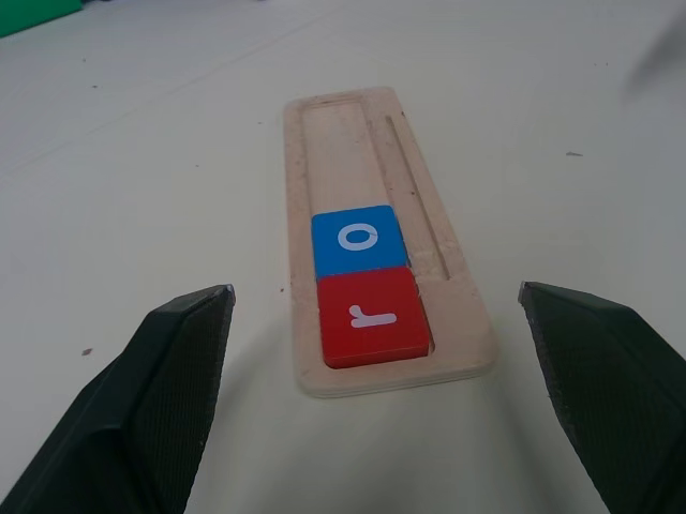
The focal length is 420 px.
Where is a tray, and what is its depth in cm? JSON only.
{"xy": [363, 150], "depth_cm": 19.7}
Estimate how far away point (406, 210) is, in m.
0.17
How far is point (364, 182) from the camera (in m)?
0.18
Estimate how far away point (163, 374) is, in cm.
6.6
